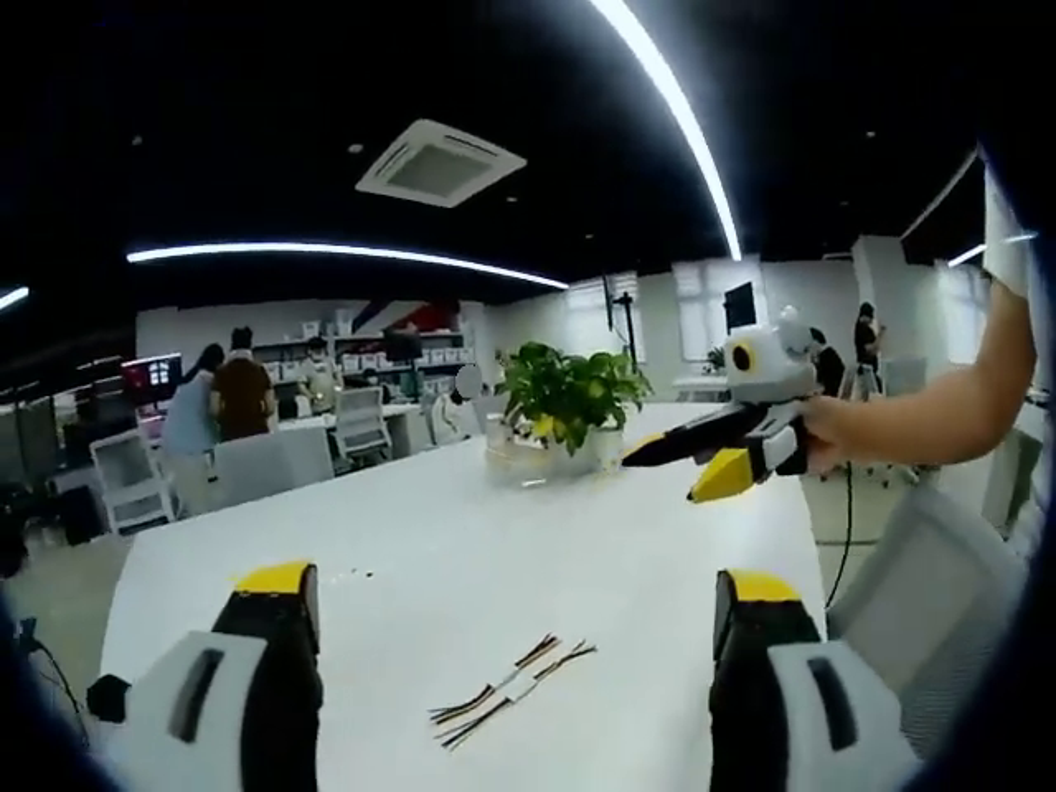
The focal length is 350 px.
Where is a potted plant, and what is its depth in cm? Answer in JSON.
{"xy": [566, 396], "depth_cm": 79.6}
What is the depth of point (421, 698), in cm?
23.0
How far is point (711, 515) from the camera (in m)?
0.534
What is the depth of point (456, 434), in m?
2.438
